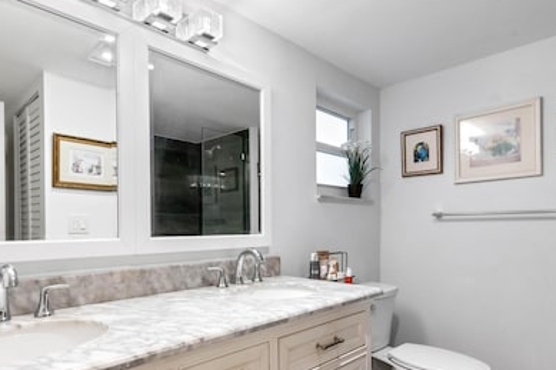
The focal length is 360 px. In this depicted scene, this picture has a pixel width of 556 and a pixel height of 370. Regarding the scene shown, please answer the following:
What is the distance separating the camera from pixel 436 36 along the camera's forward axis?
2210mm

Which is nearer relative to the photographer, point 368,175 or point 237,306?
point 237,306

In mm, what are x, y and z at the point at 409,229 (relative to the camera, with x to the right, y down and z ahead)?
(926, 339, 2673)

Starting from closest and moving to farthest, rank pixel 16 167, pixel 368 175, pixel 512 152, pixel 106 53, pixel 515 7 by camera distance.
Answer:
pixel 16 167
pixel 106 53
pixel 515 7
pixel 512 152
pixel 368 175

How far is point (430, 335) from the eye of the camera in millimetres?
2478

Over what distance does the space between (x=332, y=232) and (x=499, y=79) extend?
4.48ft

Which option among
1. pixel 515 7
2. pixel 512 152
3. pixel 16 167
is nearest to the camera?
pixel 16 167

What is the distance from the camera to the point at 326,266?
6.50ft

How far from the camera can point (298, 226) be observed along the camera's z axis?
6.75 ft

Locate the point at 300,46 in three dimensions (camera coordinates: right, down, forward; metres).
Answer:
(0.12, -0.78, 2.22)

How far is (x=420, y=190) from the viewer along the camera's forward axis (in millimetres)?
2656

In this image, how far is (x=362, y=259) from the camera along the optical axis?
2572 mm

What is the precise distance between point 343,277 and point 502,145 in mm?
1290

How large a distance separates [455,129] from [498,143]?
0.27m

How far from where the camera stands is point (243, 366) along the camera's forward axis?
95cm

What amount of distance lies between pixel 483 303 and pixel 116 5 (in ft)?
8.26

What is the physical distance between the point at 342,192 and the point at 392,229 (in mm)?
483

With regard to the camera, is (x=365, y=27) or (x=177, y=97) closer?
(x=177, y=97)

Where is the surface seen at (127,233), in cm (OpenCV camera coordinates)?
(-57, 19, 131)

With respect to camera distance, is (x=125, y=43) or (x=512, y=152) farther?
(x=512, y=152)

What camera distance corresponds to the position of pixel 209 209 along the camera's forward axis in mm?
1640

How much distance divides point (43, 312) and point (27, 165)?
47 centimetres

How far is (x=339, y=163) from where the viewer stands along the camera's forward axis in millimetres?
2661
